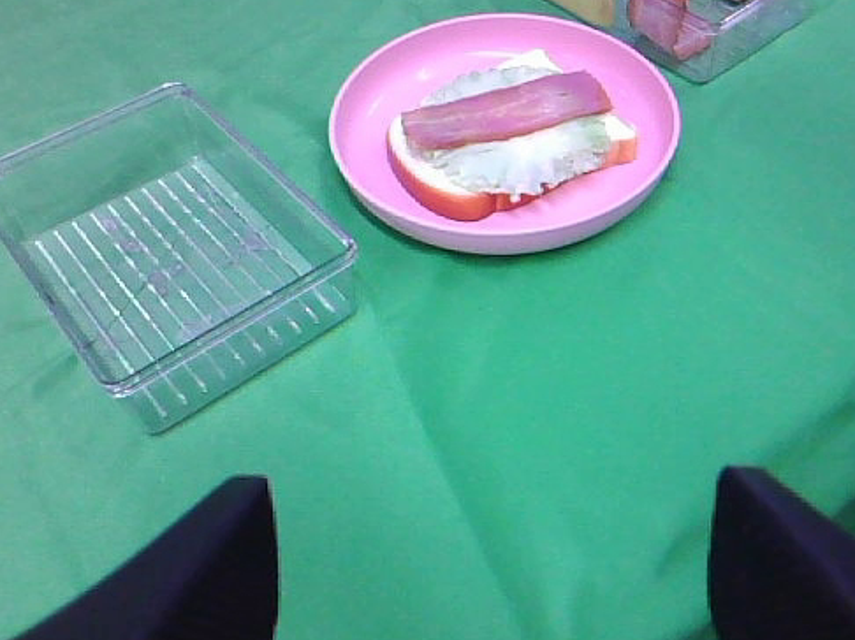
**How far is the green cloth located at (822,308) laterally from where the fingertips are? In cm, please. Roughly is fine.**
right: 18

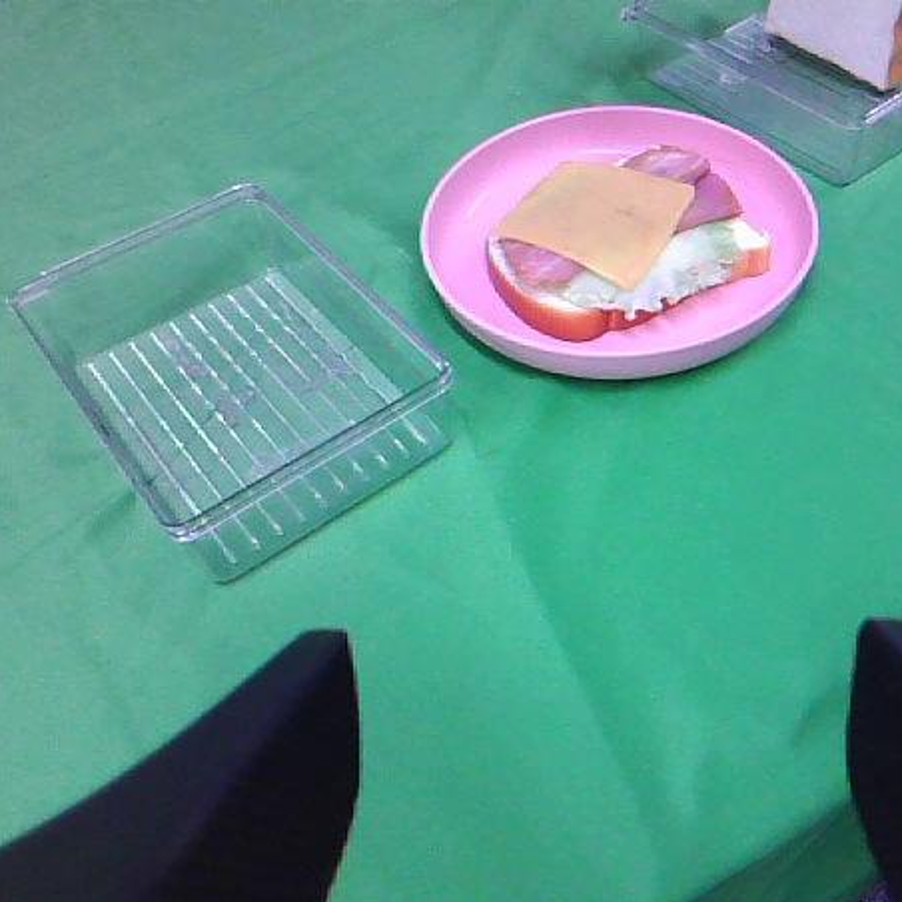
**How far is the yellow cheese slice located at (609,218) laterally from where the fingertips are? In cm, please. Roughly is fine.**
right: 1

